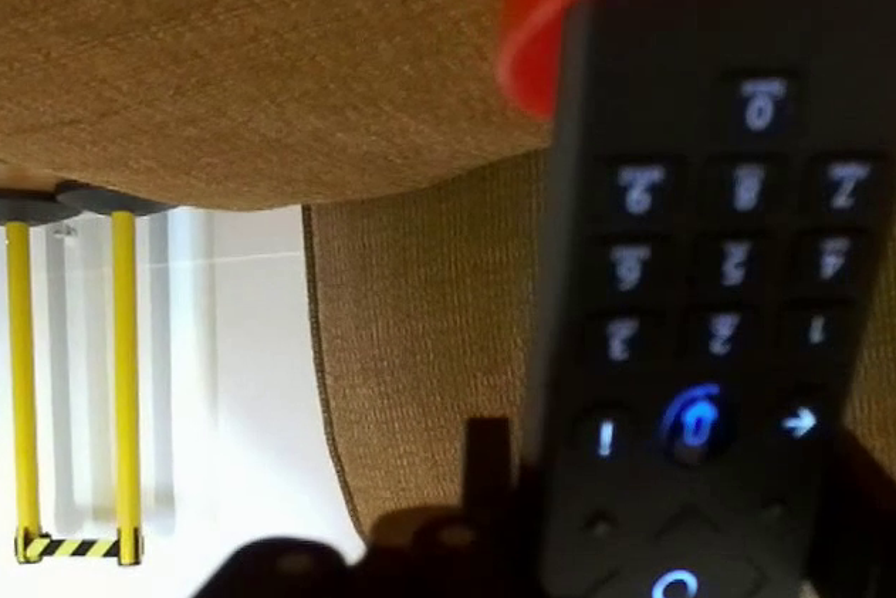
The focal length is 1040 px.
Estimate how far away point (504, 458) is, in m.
0.14
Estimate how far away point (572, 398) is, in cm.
13.5
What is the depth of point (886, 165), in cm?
12.9
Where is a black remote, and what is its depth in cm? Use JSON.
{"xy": [747, 57], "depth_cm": 12.0}
